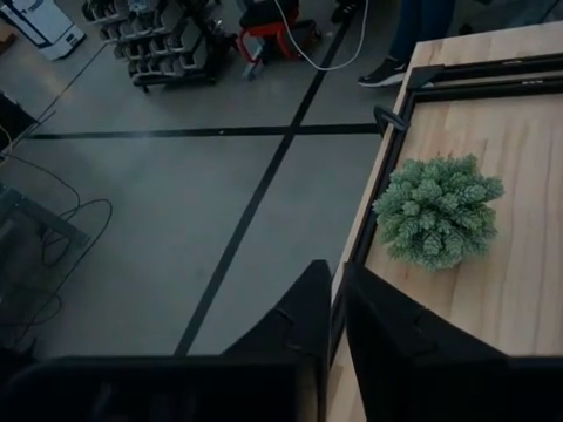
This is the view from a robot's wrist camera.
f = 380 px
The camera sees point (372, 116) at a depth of 2.01 m.
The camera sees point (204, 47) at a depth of 3.02 m.
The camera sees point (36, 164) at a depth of 3.64 m.
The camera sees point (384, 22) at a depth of 2.48 m.
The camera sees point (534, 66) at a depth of 0.61 m.
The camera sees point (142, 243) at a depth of 2.26 m.
